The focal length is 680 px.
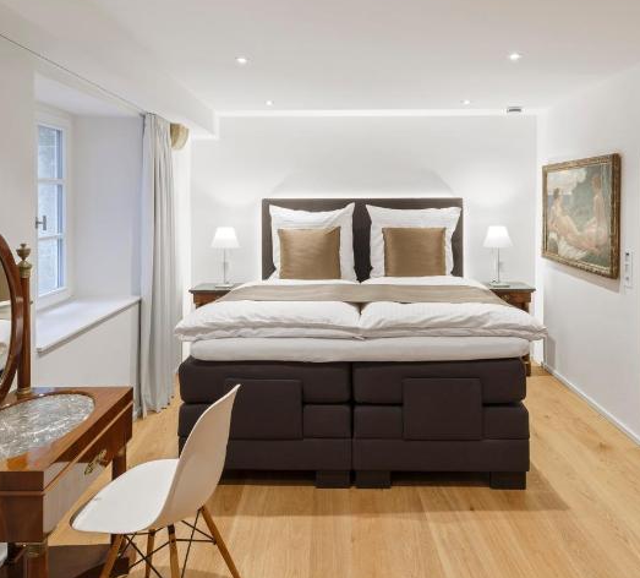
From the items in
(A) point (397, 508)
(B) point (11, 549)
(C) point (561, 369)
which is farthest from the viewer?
(C) point (561, 369)

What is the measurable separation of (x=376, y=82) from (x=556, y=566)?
3240 millimetres

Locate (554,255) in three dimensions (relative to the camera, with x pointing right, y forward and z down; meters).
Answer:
(1.95, 5.52, -0.28)

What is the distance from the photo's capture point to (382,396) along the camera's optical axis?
11.1 ft

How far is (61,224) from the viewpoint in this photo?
4.68 meters

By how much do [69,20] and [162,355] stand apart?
272cm

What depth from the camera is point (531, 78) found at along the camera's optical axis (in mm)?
4478

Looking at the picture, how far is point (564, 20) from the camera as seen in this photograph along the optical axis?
3119 millimetres

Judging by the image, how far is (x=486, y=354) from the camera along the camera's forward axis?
133 inches

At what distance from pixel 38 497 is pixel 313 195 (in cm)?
465

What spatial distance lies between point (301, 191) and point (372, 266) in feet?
3.23

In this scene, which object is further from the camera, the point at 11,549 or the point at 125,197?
the point at 125,197

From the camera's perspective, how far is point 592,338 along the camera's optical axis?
476 centimetres

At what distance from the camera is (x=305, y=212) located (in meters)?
5.96

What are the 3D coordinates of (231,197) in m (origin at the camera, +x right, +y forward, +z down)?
(-0.78, 6.21, -0.81)

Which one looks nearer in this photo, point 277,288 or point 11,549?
point 11,549

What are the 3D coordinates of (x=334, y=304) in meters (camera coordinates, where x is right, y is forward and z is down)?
(0.08, 3.69, 0.09)

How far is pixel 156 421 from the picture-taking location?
467 centimetres

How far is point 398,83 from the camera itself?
463cm

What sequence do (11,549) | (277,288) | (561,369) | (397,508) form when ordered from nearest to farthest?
(11,549)
(397,508)
(277,288)
(561,369)

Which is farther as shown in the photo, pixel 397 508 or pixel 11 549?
pixel 397 508

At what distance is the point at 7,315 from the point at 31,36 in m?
1.07

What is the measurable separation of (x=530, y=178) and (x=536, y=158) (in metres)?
0.18
